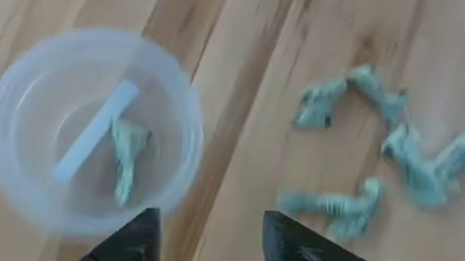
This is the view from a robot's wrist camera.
[request] How should I move — left/right, up/down — so the gripper aims at the round cup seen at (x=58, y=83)?
[reply] Left by 9.2 cm, then up by 2.6 cm.
[request] Robot, how far are your fingertips from the white strip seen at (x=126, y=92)?
[reply] Roughly 15.3 cm.
[request] Moving forward 8 cm along where it's aimed, does the hand stay short of the round cup? (Y/N)
[reply] Y.
